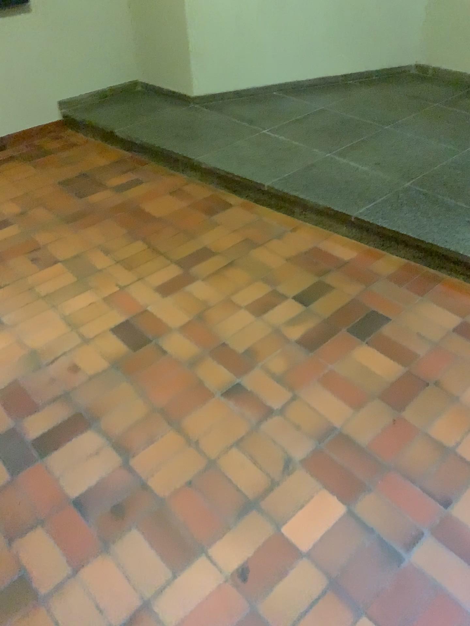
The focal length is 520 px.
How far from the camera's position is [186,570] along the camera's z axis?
57.4 inches

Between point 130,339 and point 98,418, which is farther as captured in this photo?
point 130,339

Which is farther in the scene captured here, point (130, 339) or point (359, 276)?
point (359, 276)

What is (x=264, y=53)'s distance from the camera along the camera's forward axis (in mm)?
3850

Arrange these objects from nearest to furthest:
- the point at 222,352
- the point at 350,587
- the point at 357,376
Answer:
the point at 350,587
the point at 357,376
the point at 222,352

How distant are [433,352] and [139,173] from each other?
2198mm

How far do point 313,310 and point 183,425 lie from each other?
80cm

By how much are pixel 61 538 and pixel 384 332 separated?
1415 millimetres

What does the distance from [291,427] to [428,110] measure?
2826 millimetres

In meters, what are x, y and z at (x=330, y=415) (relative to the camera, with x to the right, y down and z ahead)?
(0.34, 0.39, 1.85)

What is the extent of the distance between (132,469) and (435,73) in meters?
3.94

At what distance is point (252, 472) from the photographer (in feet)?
5.54

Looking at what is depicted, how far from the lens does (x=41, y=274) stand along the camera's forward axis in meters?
2.59

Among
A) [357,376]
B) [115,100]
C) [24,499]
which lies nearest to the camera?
[24,499]

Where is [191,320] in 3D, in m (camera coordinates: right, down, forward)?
(-0.19, 0.06, 2.27)

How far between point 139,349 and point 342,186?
57.6 inches

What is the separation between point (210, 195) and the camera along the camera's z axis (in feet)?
10.2

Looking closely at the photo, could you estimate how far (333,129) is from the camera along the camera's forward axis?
346 centimetres

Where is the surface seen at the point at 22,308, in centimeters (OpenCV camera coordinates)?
(-97, 1, 238)

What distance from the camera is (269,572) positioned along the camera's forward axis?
1446 mm

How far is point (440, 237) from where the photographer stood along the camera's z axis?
2428 mm

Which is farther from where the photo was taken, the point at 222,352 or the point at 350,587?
the point at 222,352

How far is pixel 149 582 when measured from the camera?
1.43 m
